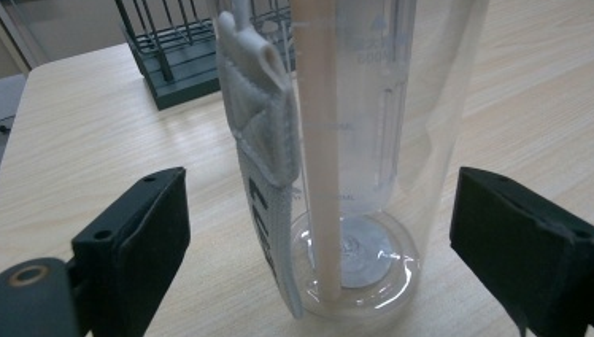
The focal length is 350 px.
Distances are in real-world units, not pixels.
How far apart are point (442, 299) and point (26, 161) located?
30.4 centimetres

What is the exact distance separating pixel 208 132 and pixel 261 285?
5.80 inches

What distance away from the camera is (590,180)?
19.7 centimetres

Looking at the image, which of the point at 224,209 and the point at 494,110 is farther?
the point at 494,110

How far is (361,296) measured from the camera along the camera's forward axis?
0.15 m

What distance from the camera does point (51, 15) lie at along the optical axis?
1.28 m

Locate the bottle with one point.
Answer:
(369, 129)

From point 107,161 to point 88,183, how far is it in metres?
0.02

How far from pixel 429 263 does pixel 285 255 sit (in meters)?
0.10

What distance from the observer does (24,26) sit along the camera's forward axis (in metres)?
1.27

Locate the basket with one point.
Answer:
[170,48]

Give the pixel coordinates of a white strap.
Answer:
(262, 129)

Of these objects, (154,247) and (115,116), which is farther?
(115,116)

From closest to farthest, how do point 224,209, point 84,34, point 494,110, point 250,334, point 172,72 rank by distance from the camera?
point 250,334
point 224,209
point 494,110
point 172,72
point 84,34

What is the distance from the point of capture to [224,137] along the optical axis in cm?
26.5

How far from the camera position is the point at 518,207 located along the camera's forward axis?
77mm

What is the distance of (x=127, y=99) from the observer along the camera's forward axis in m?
0.34

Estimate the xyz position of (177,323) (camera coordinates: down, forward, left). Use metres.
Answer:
(0.069, 0.153, 0.053)

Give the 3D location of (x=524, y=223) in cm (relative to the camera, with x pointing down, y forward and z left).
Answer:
(1.2, 7.4, -4.9)

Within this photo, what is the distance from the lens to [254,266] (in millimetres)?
172
